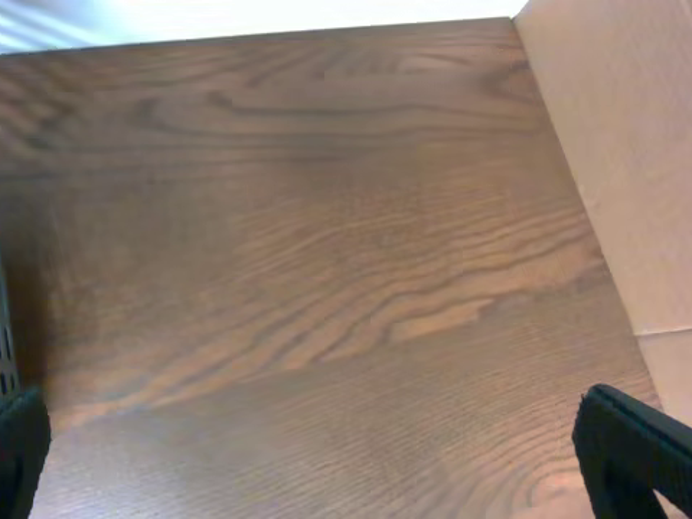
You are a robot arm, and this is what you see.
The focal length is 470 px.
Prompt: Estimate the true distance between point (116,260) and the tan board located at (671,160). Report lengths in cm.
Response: 52.6 cm

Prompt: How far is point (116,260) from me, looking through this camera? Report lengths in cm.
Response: 40.8 cm

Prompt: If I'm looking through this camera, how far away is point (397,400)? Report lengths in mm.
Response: 442 mm

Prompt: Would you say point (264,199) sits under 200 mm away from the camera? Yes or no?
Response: no

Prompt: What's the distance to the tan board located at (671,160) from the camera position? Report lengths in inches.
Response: 18.0 in

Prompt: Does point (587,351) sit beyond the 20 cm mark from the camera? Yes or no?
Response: yes

